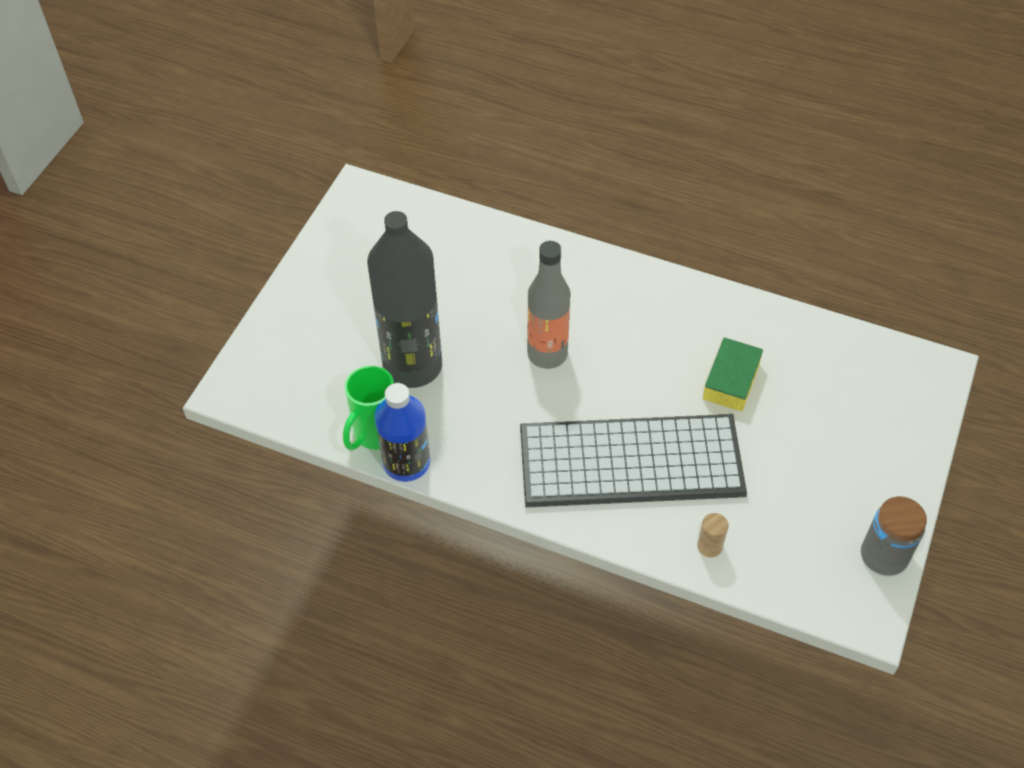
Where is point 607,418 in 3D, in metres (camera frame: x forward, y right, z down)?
(1.853, 0.135, 0.049)

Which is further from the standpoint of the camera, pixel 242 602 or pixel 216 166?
pixel 216 166

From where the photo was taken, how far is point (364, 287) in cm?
199.3

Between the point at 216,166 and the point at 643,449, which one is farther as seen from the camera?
the point at 216,166

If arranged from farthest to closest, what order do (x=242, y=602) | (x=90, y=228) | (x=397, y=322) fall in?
(x=90, y=228) > (x=242, y=602) > (x=397, y=322)

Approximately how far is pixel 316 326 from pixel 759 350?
2.136 ft

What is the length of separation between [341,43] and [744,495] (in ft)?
6.818

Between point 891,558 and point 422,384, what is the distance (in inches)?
27.00

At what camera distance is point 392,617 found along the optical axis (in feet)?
8.126

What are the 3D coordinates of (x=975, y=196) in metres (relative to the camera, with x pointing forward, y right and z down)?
(3.083, 1.091, -0.441)

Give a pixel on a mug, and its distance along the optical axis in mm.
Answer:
[364, 414], 1754 mm

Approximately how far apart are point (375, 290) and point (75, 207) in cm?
162.4

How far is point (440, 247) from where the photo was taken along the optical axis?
80.21 inches

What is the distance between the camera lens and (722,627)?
8.073 ft

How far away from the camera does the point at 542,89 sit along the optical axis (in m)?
3.301

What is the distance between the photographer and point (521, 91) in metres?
3.297

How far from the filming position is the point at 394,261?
1679mm

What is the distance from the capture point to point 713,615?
247.5cm
